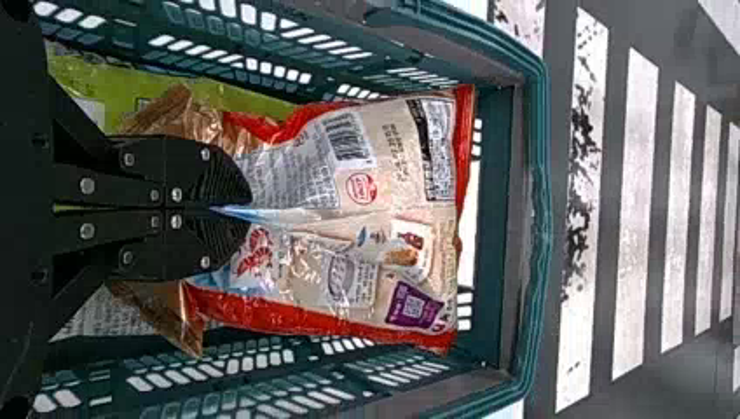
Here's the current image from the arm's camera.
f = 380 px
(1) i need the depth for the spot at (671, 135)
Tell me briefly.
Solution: The camera is 3.05 meters from the spot at (671, 135).
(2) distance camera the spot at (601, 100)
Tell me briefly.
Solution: 2.29 meters from the camera.
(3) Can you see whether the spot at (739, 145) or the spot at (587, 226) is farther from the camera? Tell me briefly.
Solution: The spot at (739, 145) is further.
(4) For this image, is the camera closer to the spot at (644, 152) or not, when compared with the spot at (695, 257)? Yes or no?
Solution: yes
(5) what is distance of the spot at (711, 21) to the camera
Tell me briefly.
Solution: 3.58 meters, roughly.
